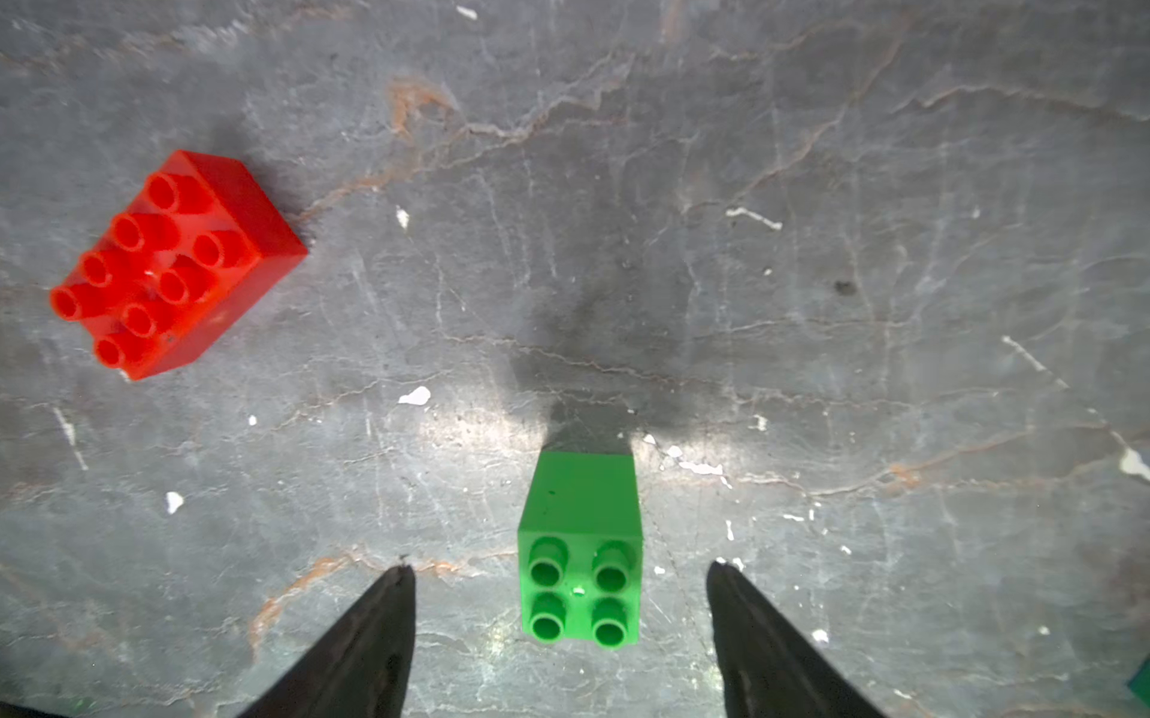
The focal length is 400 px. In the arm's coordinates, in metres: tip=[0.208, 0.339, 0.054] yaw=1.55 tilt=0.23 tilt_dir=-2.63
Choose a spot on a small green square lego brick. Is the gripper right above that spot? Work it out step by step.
Small green square lego brick: at (580, 559)
Going straight down, the gripper lands at: (568, 569)
Error right in the picture ≈ 0.003 m
Error up in the picture ≈ 0.001 m
Picture right, in the arm's axes = (cos(yaw), sin(yaw)) = (cos(1.55), sin(1.55)) = (0.021, 1.000)
Picture up, in the arm's axes = (-sin(yaw), cos(yaw)) = (-1.000, 0.021)
Move = error right * picture right + error up * picture up = 0.003 * (0.021, 1.000) + 0.001 * (-1.000, 0.021) = (-0.001, 0.003) m
Goal = tip + move = (0.208, 0.339) + (-0.001, 0.003) = (0.207, 0.342) m
Distance to move = sqrt((-0.001)^2 + 0.003^2) = 0.003 m
Lined up (within 0.02 m)? 0.003 < 0.02, so yes
